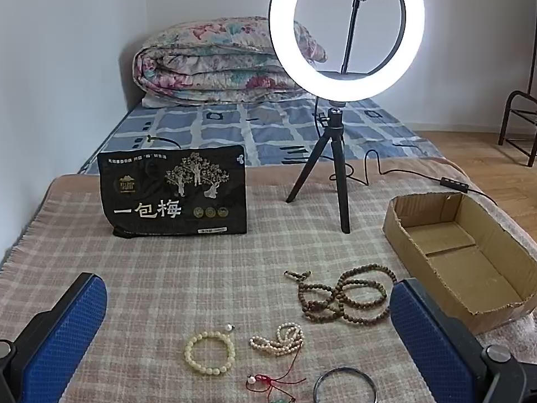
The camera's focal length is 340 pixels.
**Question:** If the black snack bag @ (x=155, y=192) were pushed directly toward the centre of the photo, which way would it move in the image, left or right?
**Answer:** right

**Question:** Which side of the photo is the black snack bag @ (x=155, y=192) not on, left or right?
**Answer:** right

